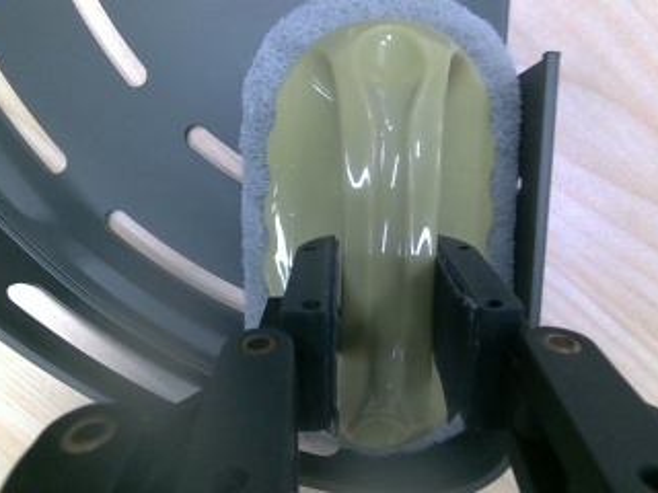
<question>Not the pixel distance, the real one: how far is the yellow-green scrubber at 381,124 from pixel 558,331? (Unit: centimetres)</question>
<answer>5.1 centimetres</answer>
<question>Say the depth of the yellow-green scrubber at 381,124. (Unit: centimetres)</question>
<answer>9.0 centimetres</answer>
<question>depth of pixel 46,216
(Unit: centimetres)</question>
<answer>15.5 centimetres</answer>
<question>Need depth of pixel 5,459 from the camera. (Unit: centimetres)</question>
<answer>17.3 centimetres</answer>
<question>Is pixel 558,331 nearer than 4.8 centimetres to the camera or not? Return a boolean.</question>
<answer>False</answer>
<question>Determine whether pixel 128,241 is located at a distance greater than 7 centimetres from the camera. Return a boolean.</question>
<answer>True</answer>
